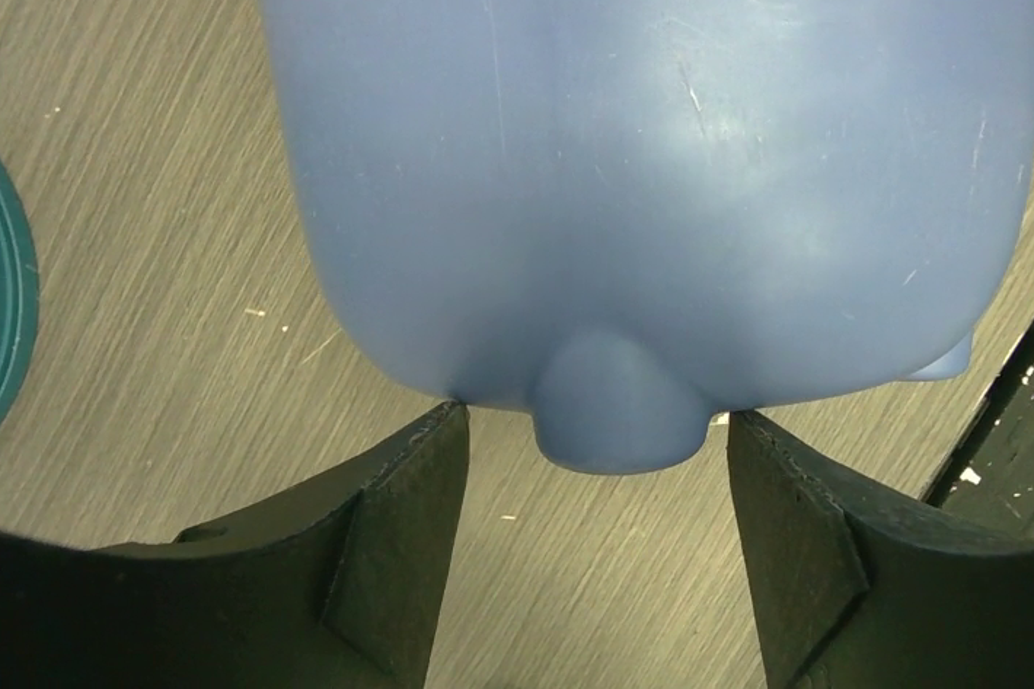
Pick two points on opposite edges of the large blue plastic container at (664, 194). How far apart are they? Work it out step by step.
True size ≈ 14.7 cm
Edge pixels: (306, 231), (1017, 231)
Size in the image = 1017 − 306 = 711 px
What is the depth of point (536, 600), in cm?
32.0
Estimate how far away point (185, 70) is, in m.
0.313
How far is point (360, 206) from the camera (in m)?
0.123
